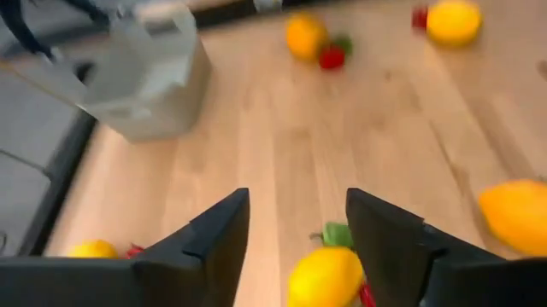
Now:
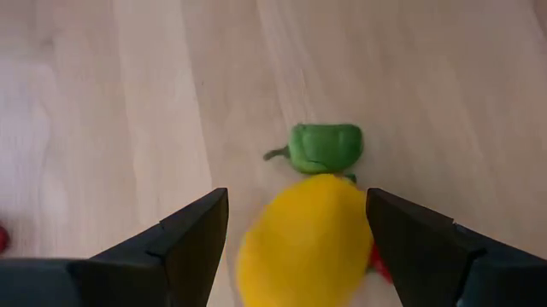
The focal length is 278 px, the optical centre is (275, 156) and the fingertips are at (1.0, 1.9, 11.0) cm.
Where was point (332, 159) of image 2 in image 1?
[345, 240]
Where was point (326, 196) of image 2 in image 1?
[339, 256]
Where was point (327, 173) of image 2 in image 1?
[342, 247]
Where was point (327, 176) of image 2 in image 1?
[342, 248]
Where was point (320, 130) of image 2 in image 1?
[339, 225]
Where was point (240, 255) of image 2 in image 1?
[287, 287]
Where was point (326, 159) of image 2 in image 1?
[341, 241]
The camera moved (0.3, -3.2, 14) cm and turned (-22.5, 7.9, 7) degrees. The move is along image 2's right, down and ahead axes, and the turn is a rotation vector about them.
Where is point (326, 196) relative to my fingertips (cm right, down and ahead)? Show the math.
In image 1: (339, 256)
Lens distortion: small
Corrected for the turn = (339, 256) rotated by (22.5, -7.9, -7) degrees = (301, 136)
Shift in y = 136 - 196 = -60 px
Pixels from centre = 136 - 156 = -20 px
Depth = (focal length × move down - pixels from centre × move ahead) / shift = (278 × (-3.2) - (-20) × 14) / (-60) = (-889.6 - (-280)) / (-60) = -609.6 / (-60) = 10.2 cm
Right of the camera = (x - centre x) × depth / focal length = (326 - 275) × 10.2 / 278 = 1.9 cm
Down from the camera = (y - centre y) × depth / focal length = (196 - 156) × 10.2 / 278 = 1.5 cm
From the fingertips = (right, down, depth) - fingertips = (1.9, 1.5, 10.2) - (1.0, 1.9, 11.0) = (0.9, -0.4, -0.8) cm
Between the fingers? yes
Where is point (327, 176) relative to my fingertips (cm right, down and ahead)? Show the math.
In image 1: (342, 248)
Lens distortion: small
Corrected for the turn = (342, 248) rotated by (22.5, -7.9, -7) degrees = (304, 129)
Shift in y = 129 - 176 = -47 px
Pixels from centre = 129 - 156 = -27 px
Depth = (focal length × move down - pixels from centre × move ahead) / shift = (278 × (-3.2) - (-27) × 14) / (-47) = (-889.6 - (-378)) / (-47) = -511.6 / (-47) = 10.9 cm
Right of the camera = (x - centre x) × depth / focal length = (327 - 275) × 10.9 / 278 = 2.0 cm
Down from the camera = (y - centre y) × depth / focal length = (176 - 156) × 10.9 / 278 = 0.8 cm
From the fingertips = (right, down, depth) - fingertips = (2.0, 0.8, 10.9) - (1.0, 1.9, 11.0) = (1.0, -1.1, -0.1) cm
Between the fingers? maybe
